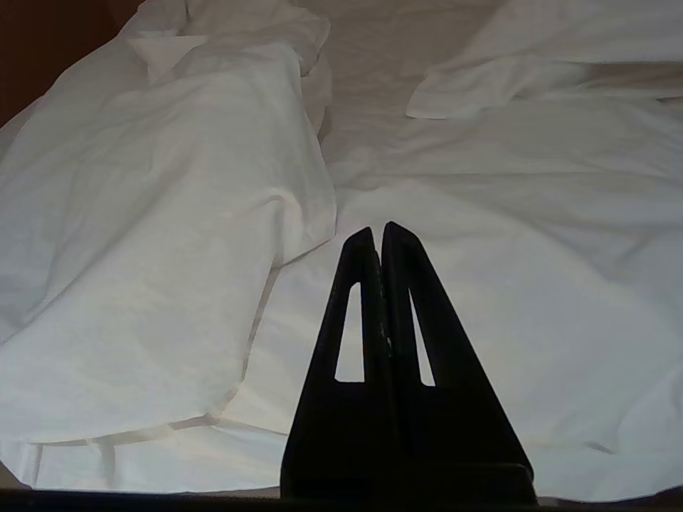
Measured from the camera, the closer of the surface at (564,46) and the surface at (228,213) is the surface at (228,213).
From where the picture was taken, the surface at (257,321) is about 400 mm away.
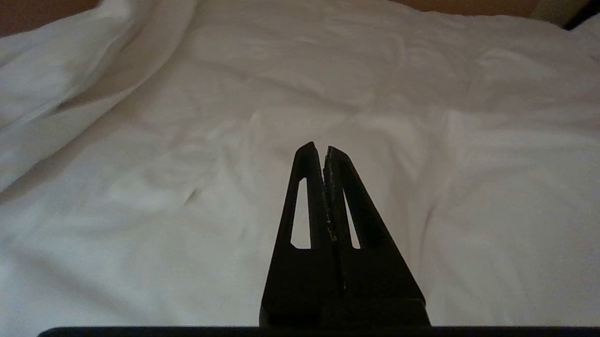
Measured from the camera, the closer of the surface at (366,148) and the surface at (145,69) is the surface at (366,148).
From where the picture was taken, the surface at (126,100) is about 626 mm away.
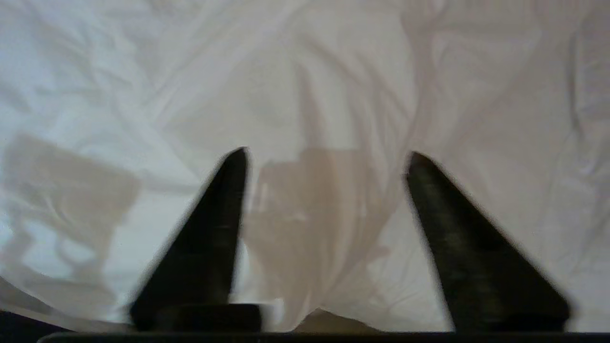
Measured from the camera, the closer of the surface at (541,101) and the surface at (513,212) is the surface at (513,212).
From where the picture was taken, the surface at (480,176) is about 420 mm away.
